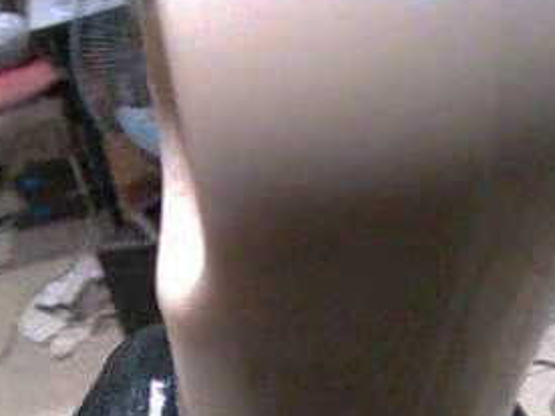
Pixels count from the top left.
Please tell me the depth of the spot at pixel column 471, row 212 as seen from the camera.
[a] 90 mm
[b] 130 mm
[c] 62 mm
[c] 62 mm
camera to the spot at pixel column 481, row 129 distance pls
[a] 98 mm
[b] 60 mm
[b] 60 mm
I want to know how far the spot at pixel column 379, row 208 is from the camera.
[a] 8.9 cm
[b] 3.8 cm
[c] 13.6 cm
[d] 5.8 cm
[d] 5.8 cm
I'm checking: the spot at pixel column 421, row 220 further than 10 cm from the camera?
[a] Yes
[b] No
[b] No
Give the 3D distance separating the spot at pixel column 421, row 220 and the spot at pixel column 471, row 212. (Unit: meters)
0.004 m
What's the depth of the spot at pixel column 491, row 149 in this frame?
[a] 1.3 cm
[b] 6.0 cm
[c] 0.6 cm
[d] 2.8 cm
[b] 6.0 cm
